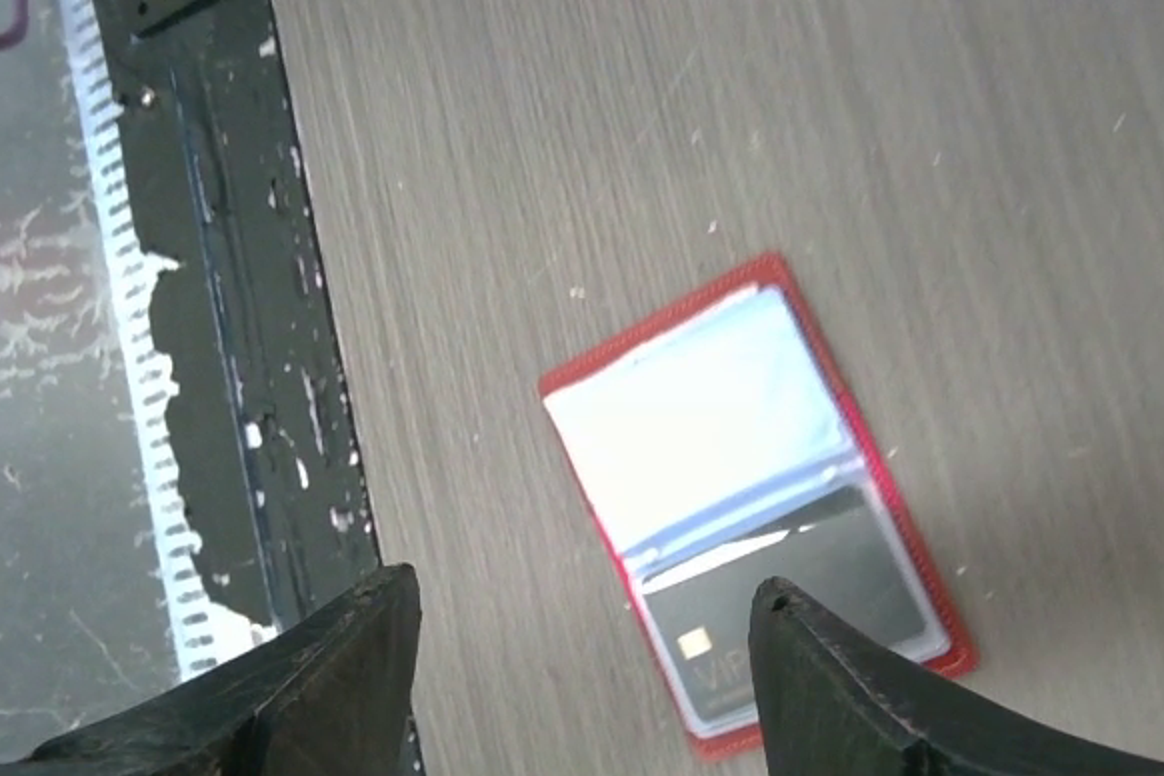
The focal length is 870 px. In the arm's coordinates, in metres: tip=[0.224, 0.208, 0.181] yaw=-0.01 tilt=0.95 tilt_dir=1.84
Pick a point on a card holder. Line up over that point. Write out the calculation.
Card holder: at (723, 451)
Where the gripper would land: (752, 552)
Gap right in the picture: about -0.010 m
Gap up in the picture: about 0.036 m
Picture right, in the arm's axes = (cos(yaw), sin(yaw)) = (cos(-0.01), sin(-0.01)) = (1.000, -0.010)
Picture up, in the arm's axes = (-sin(yaw), cos(yaw)) = (0.010, 1.000)
Move = gap right * picture right + gap up * picture up = -0.010 * (1.000, -0.010) + 0.036 * (0.010, 1.000) = (-0.010, 0.036) m
Goal = tip + move = (0.224, 0.208) + (-0.010, 0.036) = (0.214, 0.244) m
Length of the move = sqrt((-0.010)^2 + 0.036^2) = 0.037 m
Lined up already (within 0.02 m)? 0.037 >= 0.02, so no
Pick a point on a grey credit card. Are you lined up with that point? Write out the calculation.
Grey credit card: at (823, 549)
Where the gripper would land: (752, 552)
Gap right in the picture: about 0.024 m
Gap up in the picture: about 0.001 m
Picture right, in the arm's axes = (cos(yaw), sin(yaw)) = (cos(-0.01), sin(-0.01)) = (1.000, -0.010)
Picture up, in the arm's axes = (-sin(yaw), cos(yaw)) = (0.010, 1.000)
Move = gap right * picture right + gap up * picture up = 0.024 * (1.000, -0.010) + 0.001 * (0.010, 1.000) = (0.024, 0.001) m
Goal = tip + move = (0.224, 0.208) + (0.024, 0.001) = (0.248, 0.209) m
Length of the move = sqrt(0.024^2 + 0.001^2) = 0.024 m
Lined up (within 0.02 m)? 0.024 >= 0.02, so no
